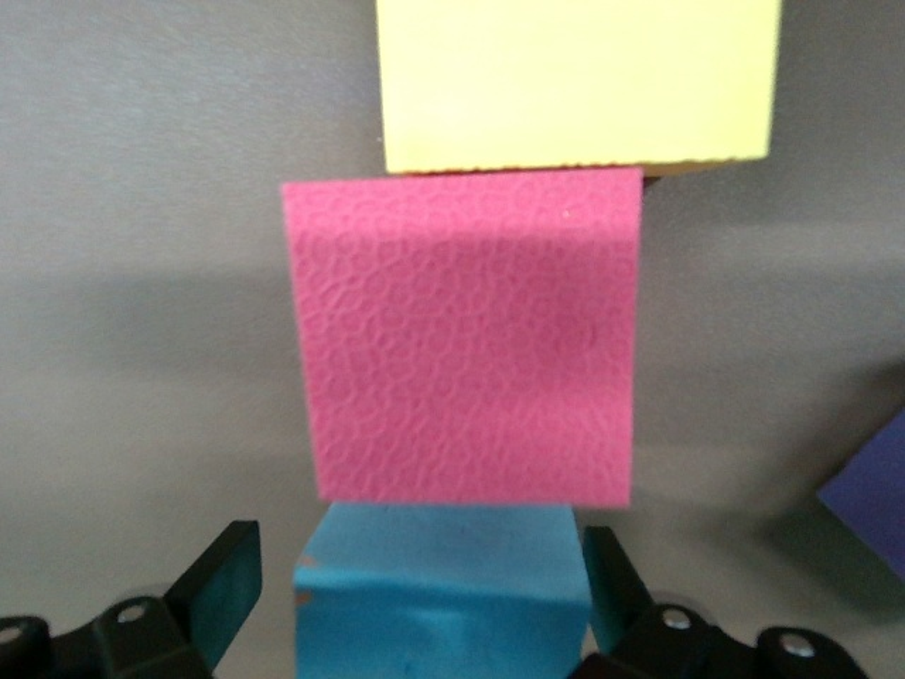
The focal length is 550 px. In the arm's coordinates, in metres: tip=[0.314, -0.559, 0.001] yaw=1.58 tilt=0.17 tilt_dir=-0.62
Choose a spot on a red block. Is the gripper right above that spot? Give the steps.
Red block: at (460, 340)
Going straight down, the gripper lands at: (426, 537)
Offset right in the picture ~ 0.018 m
Offset up in the picture ~ 0.077 m
Picture right, in the arm's axes = (cos(yaw), sin(yaw)) = (cos(1.58), sin(1.58)) = (-0.009, 1.000)
Picture up, in the arm's axes = (-sin(yaw), cos(yaw)) = (-1.000, -0.009)
Move = offset right * picture right + offset up * picture up = 0.018 * (-0.009, 1.000) + 0.077 * (-1.000, -0.009) = (-0.077, 0.017) m
Target = tip + move = (0.314, -0.559) + (-0.077, 0.017) = (0.237, -0.542) m
Distance to move = sqrt((-0.077)**2 + 0.017**2) = 0.079 m
Lined up (within 0.02 m)? 0.079 >= 0.02, so no
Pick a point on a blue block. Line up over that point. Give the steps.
Blue block: at (439, 594)
Going straight down, the gripper lands at: (426, 537)
Offset right in the picture ~ 0.012 m
Offset up in the picture ~ 0.024 m (measured in the arm's xy plane; from this camera angle, the point appears below the landing spot)
Picture right, in the arm's axes = (cos(yaw), sin(yaw)) = (cos(1.58), sin(1.58)) = (-0.009, 1.000)
Picture up, in the arm's axes = (-sin(yaw), cos(yaw)) = (-1.000, -0.009)
Move = offset right * picture right + offset up * picture up = 0.012 * (-0.009, 1.000) + 0.024 * (-1.000, -0.009) = (-0.024, 0.012) m
Target = tip + move = (0.314, -0.559) + (-0.024, 0.012) = (0.290, -0.547) m
Distance to move = sqrt((-0.024)**2 + 0.012**2) = 0.027 m
Lined up already (within 0.02 m)? 0.027 >= 0.02, so no
